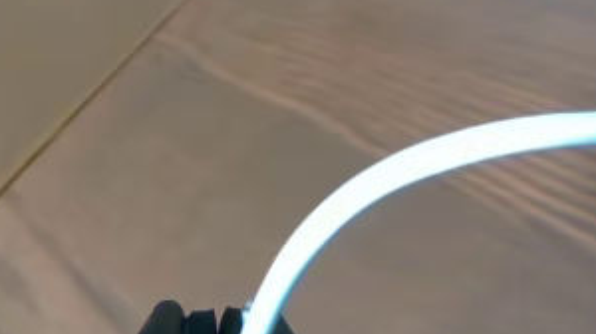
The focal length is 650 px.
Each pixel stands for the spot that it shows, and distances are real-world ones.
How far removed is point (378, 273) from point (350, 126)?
109mm

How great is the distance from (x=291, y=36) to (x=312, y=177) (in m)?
0.140

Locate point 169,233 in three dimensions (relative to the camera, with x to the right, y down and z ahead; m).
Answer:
(-0.090, 0.046, 0.448)

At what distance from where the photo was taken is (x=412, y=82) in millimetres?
445

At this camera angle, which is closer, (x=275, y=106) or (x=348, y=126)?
(x=348, y=126)

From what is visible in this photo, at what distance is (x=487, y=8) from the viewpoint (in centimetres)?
45.6

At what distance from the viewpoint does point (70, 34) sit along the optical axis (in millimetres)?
533

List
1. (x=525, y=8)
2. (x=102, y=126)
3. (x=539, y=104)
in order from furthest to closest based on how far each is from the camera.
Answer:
(x=102, y=126)
(x=525, y=8)
(x=539, y=104)

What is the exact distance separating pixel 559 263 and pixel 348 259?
0.361 ft

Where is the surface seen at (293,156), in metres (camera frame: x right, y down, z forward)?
(-0.005, -0.008, 0.447)

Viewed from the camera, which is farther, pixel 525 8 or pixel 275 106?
pixel 275 106

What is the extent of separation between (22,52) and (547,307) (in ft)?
1.380

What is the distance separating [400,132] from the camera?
0.425m

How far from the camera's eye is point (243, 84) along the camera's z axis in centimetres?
50.4

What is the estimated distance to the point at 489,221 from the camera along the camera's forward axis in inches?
14.62

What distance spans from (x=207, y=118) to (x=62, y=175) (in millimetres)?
137

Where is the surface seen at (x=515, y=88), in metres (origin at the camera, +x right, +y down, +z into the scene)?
(0.132, -0.049, 0.412)

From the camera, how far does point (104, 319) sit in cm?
42.9

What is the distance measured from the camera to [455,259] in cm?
36.7

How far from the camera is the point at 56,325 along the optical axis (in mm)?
440

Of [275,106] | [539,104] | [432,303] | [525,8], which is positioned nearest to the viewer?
[432,303]

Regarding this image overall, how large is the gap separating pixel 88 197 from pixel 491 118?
301mm

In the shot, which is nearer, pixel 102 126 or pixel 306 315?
pixel 306 315
